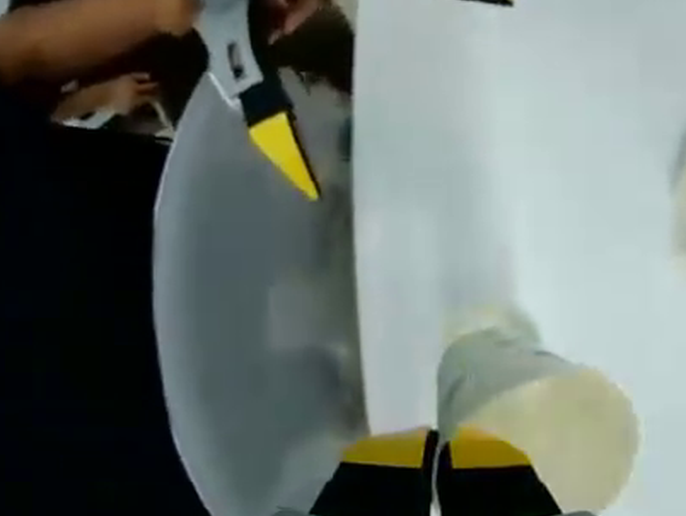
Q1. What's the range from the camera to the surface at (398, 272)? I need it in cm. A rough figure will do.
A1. 34 cm

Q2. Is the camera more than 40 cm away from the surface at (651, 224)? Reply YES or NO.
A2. NO

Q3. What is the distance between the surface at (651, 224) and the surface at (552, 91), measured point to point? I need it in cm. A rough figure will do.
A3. 18 cm

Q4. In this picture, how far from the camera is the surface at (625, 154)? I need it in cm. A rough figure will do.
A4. 27 cm

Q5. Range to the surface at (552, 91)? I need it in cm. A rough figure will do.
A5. 30 cm

